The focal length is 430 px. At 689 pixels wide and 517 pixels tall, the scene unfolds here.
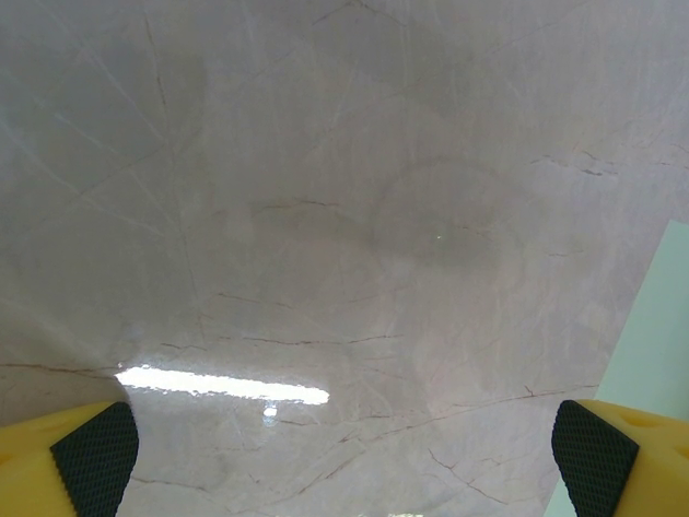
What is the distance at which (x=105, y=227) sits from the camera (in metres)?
0.079

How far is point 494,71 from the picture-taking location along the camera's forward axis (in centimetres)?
10.7

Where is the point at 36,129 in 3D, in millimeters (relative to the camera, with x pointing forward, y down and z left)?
(70, -21, 51)

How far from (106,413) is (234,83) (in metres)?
0.069

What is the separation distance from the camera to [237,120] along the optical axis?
8.4cm

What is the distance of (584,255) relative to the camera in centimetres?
14.5

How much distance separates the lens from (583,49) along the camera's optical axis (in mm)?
117

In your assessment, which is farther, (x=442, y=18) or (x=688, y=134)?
(x=688, y=134)

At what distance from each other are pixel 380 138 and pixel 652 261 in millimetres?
132

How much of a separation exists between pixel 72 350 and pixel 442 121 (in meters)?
0.095

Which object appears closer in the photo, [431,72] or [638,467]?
[638,467]

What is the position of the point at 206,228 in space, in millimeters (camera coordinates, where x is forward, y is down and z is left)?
(87, -6, 28)

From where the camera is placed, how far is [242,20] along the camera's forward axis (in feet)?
0.258

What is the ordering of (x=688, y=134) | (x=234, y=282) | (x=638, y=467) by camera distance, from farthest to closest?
1. (x=688, y=134)
2. (x=234, y=282)
3. (x=638, y=467)

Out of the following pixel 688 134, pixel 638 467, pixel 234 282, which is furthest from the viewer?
pixel 688 134

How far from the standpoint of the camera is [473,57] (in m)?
0.103

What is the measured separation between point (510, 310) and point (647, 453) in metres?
0.072

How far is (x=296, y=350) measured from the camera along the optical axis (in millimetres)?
106

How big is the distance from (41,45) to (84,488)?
7.6 centimetres

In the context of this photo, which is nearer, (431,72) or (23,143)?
(23,143)

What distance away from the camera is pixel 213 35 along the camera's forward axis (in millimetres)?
77

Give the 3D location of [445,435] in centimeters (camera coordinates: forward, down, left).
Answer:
(14.2, 5.9, -3.3)

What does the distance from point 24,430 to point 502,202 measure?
0.121m
